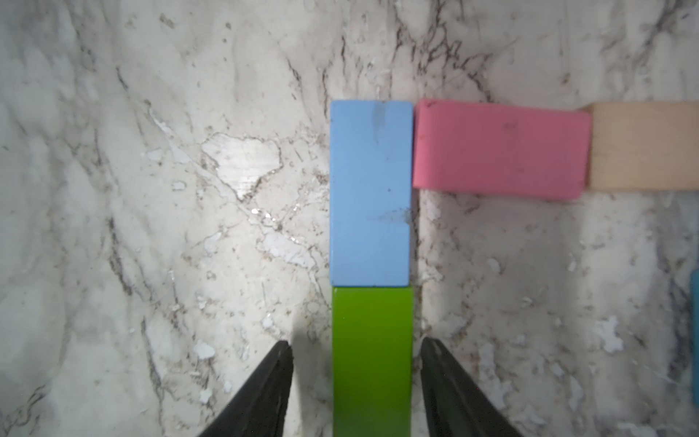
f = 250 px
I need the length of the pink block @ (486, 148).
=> At full length, the pink block @ (486, 148) measures close to 62 mm.
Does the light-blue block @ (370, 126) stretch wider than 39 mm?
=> no
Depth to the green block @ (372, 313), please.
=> The green block @ (372, 313) is at a depth of 88 mm.
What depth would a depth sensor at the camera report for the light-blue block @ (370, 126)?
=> In camera coordinates, the light-blue block @ (370, 126) has a depth of 85 mm.
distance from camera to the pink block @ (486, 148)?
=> The depth of the pink block @ (486, 148) is 86 mm.
